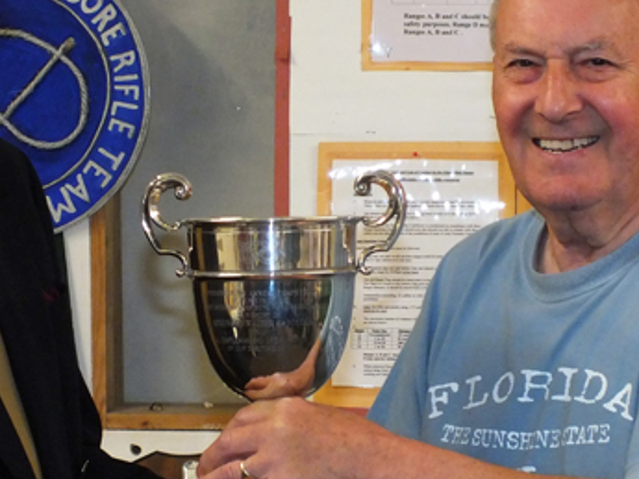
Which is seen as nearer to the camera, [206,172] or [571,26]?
[571,26]

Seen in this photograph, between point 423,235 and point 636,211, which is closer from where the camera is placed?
point 636,211

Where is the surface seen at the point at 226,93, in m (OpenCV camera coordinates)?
(-0.20, -0.32, 2.86)

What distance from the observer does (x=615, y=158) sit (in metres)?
1.58

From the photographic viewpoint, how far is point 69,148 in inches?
107

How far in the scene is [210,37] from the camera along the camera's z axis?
2858mm

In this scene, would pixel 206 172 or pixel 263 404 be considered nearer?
pixel 263 404

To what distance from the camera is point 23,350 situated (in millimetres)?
1747

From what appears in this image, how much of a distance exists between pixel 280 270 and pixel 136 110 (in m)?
1.17

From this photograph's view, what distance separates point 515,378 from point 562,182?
245mm

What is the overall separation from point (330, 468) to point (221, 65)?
1537 mm

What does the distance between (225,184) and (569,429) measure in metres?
1.48

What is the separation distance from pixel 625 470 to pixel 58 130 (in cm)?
163

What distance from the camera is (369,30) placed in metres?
2.74

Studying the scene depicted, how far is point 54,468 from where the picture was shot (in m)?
1.74

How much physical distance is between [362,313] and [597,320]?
1.21 meters

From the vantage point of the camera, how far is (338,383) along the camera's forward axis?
8.89 ft

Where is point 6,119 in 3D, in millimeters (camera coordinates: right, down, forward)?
(-659, -254, 2732)

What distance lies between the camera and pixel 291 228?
5.36 ft

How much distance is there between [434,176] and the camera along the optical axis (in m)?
2.73

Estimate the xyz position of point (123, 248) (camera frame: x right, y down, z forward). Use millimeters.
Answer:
(-436, 20, 2885)
